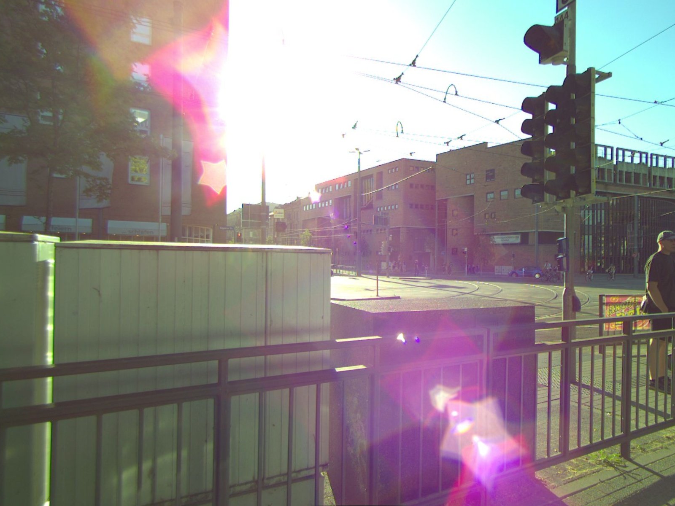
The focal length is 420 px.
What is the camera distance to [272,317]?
11.2 m

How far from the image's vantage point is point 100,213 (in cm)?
2515

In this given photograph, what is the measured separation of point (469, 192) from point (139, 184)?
57120 mm

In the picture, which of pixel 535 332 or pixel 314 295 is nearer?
pixel 535 332

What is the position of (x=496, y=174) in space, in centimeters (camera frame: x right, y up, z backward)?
(2591, 1226, -6595)

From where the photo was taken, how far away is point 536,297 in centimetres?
1719

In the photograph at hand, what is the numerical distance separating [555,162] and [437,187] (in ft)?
243

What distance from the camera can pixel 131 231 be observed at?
25995 mm

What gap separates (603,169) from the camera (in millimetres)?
64604

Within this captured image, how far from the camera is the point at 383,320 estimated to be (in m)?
10.8

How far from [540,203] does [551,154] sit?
0.59 metres

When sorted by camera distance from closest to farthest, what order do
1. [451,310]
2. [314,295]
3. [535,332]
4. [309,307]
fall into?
[535,332]
[451,310]
[309,307]
[314,295]

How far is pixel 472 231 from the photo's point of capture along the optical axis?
237 feet

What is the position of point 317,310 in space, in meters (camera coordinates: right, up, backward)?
(-0.58, -1.69, -12.62)

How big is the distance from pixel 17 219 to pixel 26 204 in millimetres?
897

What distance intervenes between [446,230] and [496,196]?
37.3 feet

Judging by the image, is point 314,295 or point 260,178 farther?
point 260,178

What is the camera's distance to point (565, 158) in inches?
180

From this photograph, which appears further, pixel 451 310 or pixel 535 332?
pixel 451 310

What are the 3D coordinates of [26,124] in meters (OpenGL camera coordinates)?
(-8.39, 3.34, -11.85)

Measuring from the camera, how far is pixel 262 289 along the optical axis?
24219mm

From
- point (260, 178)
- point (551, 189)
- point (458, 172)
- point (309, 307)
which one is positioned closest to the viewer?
point (551, 189)

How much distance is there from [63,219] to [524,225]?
57.9 metres
